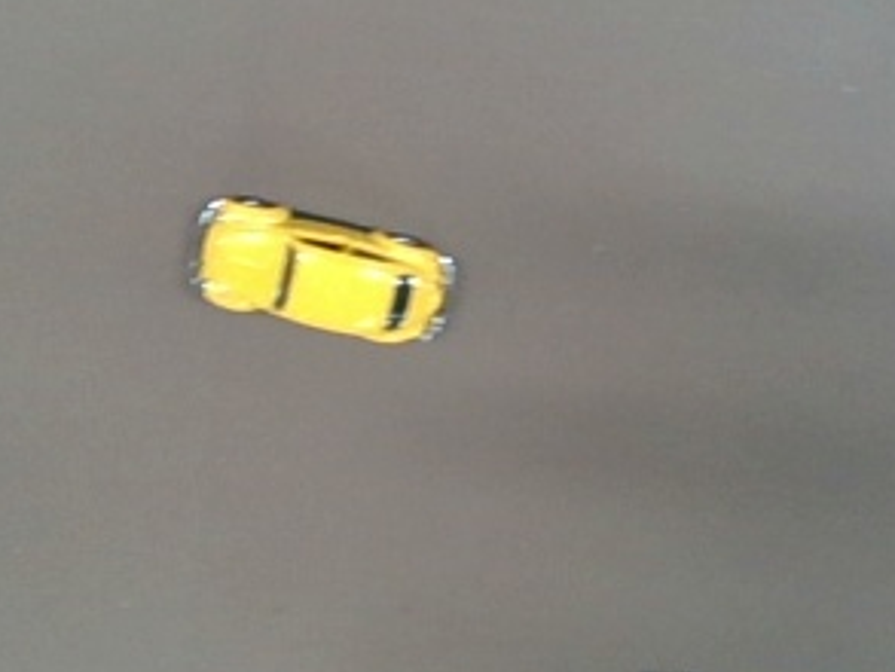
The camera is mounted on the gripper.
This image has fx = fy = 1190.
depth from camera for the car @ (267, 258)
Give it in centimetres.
50.1 centimetres
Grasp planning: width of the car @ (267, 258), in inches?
1.8 inches
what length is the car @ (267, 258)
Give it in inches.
4.4 inches
